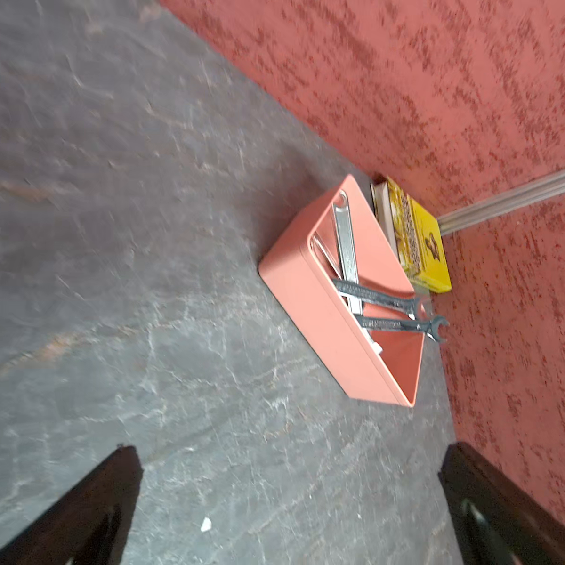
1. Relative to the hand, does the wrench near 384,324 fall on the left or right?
right
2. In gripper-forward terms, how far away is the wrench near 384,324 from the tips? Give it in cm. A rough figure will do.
about 29 cm
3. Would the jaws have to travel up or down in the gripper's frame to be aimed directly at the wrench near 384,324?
down
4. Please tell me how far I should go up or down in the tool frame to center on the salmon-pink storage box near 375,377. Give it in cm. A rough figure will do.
down: 17 cm
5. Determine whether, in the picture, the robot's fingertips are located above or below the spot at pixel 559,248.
below
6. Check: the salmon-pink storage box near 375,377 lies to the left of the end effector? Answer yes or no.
no
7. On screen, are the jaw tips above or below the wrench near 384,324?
below
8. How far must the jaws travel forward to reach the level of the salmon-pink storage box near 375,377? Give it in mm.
about 218 mm
